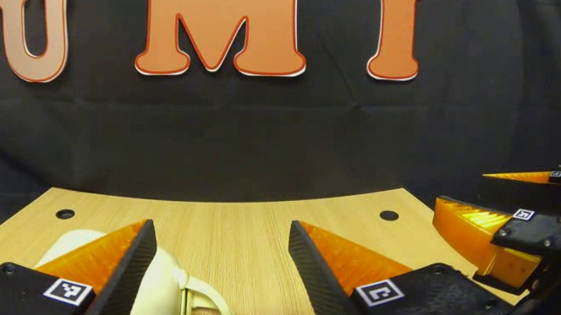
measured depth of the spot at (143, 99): 537 mm
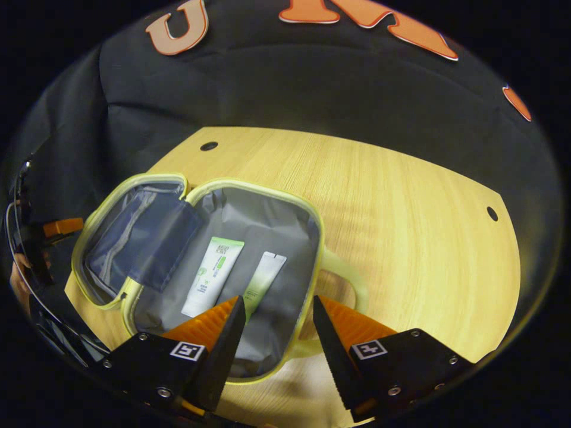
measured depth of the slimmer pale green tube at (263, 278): 247 mm
